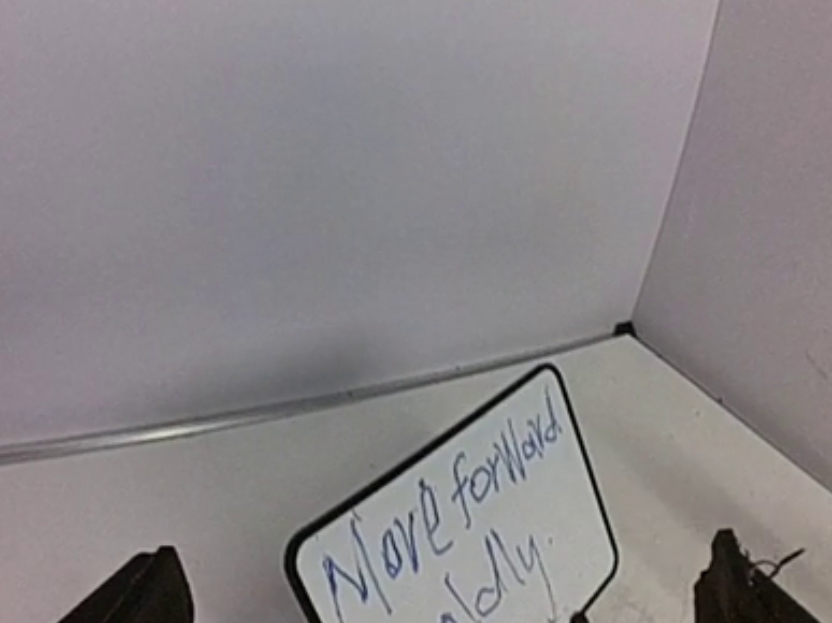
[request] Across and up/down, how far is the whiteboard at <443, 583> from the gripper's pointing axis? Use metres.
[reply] 0.003 left, 0.322 down
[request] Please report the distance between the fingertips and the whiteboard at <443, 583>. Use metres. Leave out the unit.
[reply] 0.401
